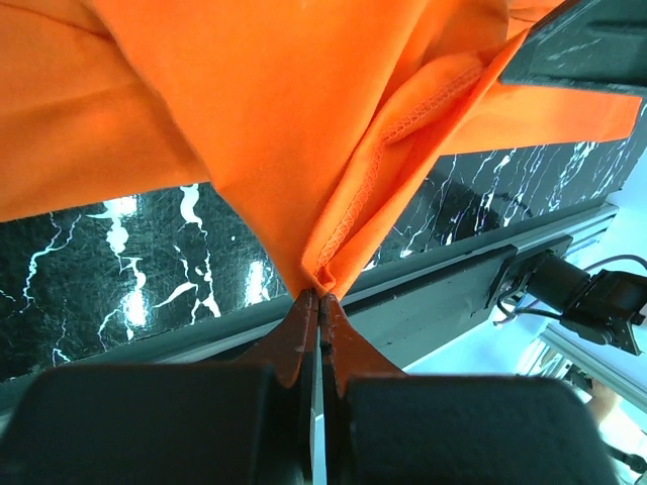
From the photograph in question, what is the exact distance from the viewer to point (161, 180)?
6.32 inches

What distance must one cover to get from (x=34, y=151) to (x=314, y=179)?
100 millimetres

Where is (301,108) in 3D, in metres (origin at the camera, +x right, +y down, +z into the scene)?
(-0.010, -0.057, 0.163)

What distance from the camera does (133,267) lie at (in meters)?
0.18

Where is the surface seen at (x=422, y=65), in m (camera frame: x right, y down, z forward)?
(0.047, -0.088, 0.190)

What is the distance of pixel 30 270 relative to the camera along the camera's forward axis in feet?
0.51

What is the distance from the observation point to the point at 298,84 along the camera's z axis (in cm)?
15.9

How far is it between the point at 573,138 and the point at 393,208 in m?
0.34

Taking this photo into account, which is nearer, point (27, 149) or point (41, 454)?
point (41, 454)

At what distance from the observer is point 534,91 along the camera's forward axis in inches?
12.28

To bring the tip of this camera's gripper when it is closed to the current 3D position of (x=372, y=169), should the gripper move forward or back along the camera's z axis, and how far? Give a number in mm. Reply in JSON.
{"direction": "forward", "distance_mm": 29}

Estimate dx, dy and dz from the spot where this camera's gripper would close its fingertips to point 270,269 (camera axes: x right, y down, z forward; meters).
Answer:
(-0.031, -0.005, 0.090)

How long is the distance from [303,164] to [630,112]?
1.599 feet

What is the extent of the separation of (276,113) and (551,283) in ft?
1.56

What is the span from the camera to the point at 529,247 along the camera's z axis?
0.50m

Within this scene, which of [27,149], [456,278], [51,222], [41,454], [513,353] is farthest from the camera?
[513,353]

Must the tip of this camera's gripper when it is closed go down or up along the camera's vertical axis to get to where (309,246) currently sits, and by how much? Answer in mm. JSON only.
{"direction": "up", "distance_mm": 19}

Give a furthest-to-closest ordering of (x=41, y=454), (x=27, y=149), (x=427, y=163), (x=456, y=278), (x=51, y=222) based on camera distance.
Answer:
1. (x=456, y=278)
2. (x=427, y=163)
3. (x=51, y=222)
4. (x=27, y=149)
5. (x=41, y=454)

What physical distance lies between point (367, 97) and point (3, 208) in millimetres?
141

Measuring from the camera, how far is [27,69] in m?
0.11

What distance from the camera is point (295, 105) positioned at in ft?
0.53

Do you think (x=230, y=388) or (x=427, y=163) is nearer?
(x=230, y=388)

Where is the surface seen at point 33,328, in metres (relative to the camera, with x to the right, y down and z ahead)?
(-0.125, 0.036, 0.168)

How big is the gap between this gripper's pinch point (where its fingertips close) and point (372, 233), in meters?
0.04

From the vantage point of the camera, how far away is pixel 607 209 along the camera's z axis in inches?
27.24

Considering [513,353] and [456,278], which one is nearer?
[456,278]

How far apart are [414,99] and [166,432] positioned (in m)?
0.17
